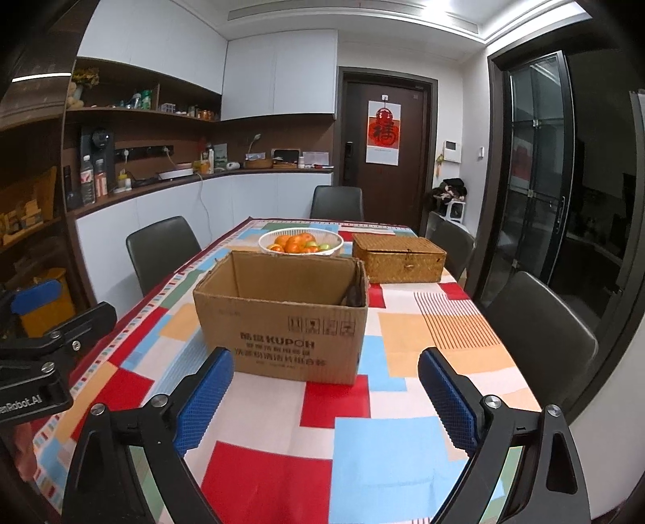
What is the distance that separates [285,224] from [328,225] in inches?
8.33

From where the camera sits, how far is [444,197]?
1.95m

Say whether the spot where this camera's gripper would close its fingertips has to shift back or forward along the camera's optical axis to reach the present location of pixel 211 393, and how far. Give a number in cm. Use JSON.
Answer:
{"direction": "back", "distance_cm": 4.2}

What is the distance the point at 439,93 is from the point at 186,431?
275.4 centimetres

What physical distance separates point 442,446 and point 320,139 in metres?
2.37

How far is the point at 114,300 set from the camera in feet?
2.77

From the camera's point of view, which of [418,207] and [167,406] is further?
[418,207]

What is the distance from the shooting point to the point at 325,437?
10.78 inches

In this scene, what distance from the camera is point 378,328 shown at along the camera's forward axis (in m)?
0.49

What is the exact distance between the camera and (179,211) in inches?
51.81

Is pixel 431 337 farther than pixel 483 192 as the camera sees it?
No

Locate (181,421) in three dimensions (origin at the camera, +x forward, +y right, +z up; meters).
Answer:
(0.061, -0.047, -0.047)

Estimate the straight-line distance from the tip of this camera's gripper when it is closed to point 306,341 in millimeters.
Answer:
191

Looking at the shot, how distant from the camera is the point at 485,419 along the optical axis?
0.200ft

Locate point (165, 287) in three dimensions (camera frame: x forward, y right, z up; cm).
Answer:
(57.9, -44.0, -2.5)

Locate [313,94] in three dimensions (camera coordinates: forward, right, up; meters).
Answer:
(1.630, -0.102, 1.500)

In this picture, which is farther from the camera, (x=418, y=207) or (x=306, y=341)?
(x=418, y=207)

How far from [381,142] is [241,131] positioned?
1397mm

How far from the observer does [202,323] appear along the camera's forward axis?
319 mm

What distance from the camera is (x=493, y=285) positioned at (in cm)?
170.5

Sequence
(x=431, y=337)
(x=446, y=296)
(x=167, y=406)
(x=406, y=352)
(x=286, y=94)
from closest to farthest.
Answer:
1. (x=167, y=406)
2. (x=406, y=352)
3. (x=431, y=337)
4. (x=446, y=296)
5. (x=286, y=94)

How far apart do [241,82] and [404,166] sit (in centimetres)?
179.0

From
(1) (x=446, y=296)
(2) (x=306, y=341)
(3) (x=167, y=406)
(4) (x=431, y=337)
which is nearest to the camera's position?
(3) (x=167, y=406)

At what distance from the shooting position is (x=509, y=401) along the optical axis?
0.29 m

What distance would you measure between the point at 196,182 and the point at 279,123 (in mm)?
1059

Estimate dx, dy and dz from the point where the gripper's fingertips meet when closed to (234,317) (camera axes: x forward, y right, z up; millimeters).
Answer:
(177, -121, -15)

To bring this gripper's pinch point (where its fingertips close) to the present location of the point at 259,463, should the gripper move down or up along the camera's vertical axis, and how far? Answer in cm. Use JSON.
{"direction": "down", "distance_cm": 18.7}
